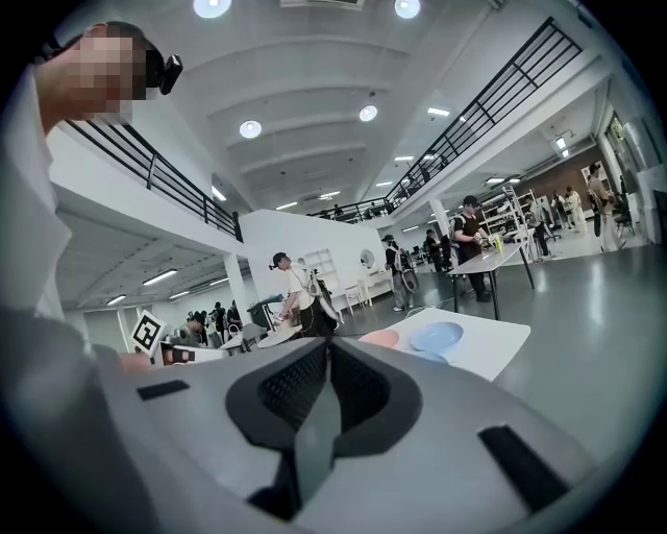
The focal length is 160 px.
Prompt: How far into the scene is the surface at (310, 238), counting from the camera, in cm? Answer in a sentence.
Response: The surface at (310, 238) lies at roughly 443 centimeters from the camera.

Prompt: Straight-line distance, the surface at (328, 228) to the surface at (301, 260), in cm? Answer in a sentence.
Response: Taking depth into account, the surface at (328, 228) and the surface at (301, 260) are 122 centimeters apart.

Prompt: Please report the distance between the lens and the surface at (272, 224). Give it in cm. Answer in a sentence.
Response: The depth of the surface at (272, 224) is 438 centimeters.

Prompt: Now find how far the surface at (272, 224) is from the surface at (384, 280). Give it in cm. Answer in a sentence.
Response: Measured point to point, the surface at (384, 280) and the surface at (272, 224) are 363 centimeters apart.

